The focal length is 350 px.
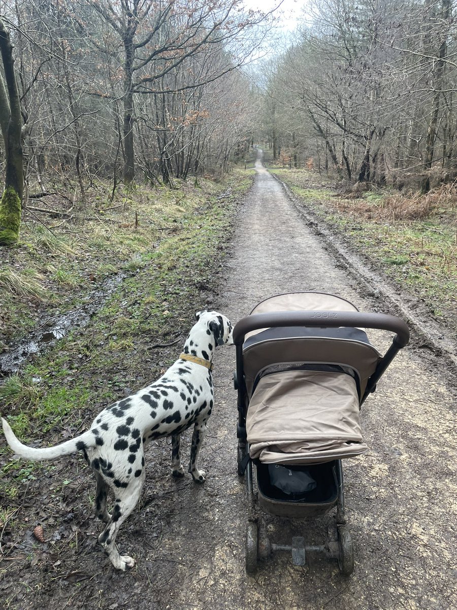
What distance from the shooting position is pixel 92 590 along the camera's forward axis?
7.72 ft

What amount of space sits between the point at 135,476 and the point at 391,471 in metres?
2.29

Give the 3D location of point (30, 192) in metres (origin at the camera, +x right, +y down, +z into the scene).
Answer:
(-6.11, -3.46, 10.77)

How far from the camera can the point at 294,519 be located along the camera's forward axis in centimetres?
280

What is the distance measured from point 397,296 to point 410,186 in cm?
1086

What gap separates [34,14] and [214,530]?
12660 mm

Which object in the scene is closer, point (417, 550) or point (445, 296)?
point (417, 550)

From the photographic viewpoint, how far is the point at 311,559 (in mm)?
2508

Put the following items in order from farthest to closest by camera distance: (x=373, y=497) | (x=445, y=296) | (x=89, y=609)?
(x=445, y=296) > (x=373, y=497) > (x=89, y=609)

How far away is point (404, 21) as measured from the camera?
920cm

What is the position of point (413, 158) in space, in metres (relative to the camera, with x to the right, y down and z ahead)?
(7.64, -6.06, 14.48)

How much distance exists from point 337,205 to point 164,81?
1173cm

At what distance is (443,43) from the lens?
33.7 feet

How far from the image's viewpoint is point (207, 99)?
19.8 meters

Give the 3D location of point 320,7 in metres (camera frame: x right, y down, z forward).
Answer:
(5.02, -16.27, 19.17)

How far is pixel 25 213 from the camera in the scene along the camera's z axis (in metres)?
9.49

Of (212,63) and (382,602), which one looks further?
(212,63)

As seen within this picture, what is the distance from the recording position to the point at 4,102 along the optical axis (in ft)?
26.1

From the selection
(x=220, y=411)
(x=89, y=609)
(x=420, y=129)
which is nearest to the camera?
(x=89, y=609)

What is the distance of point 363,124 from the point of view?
1738 centimetres

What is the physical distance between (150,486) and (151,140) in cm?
1869

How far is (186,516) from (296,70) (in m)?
25.9

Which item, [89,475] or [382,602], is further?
[89,475]
